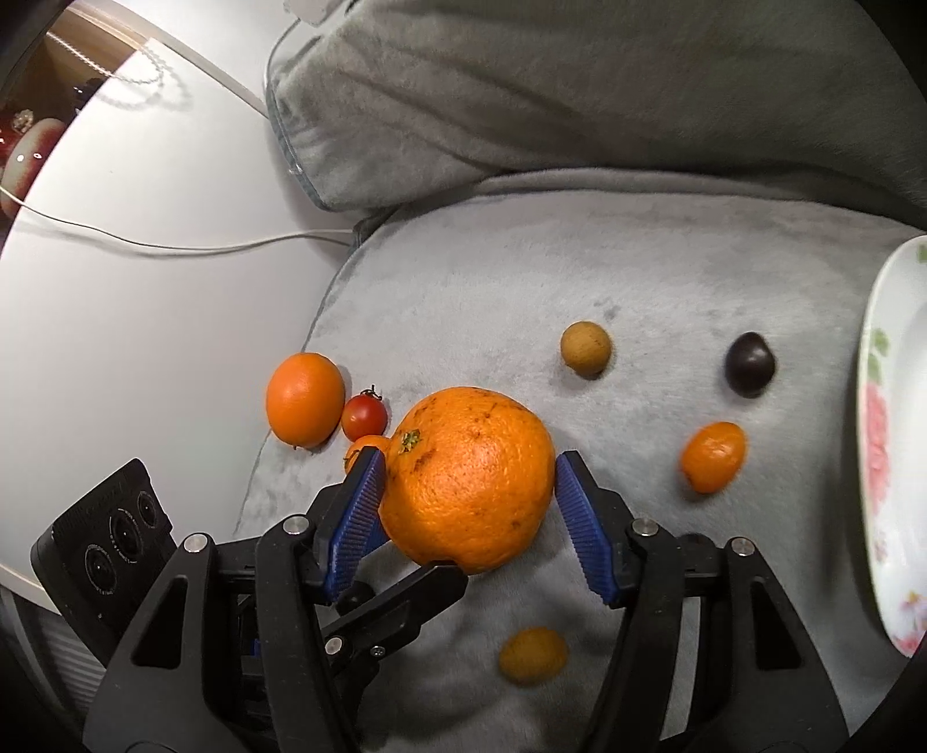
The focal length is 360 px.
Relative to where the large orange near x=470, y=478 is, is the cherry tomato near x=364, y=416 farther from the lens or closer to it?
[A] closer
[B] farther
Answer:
[B]
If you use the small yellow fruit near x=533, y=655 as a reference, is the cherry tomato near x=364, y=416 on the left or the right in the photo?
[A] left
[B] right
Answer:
[A]
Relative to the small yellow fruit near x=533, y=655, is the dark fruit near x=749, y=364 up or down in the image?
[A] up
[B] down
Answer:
[A]
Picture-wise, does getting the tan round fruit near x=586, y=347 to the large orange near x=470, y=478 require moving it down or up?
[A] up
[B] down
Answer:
[B]
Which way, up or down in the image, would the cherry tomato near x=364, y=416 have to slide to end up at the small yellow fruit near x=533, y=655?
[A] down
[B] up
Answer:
[A]
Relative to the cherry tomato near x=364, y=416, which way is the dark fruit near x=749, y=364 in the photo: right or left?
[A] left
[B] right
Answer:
[B]
